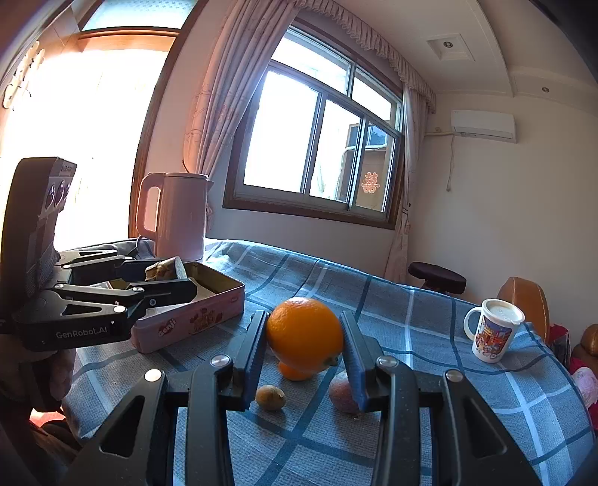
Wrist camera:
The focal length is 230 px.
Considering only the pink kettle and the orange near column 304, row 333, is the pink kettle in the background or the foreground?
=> The background.
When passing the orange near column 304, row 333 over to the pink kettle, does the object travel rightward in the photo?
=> No.
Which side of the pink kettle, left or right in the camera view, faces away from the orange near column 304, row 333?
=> Left.
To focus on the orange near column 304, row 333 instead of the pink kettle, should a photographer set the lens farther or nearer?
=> Nearer.
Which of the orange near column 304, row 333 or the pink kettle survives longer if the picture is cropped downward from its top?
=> The orange.
